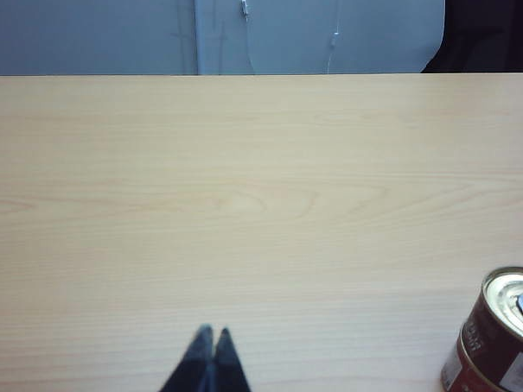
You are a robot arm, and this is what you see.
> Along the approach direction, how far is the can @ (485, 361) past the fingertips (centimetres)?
6.3 centimetres
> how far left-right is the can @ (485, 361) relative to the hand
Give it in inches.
right: 4.8 inches
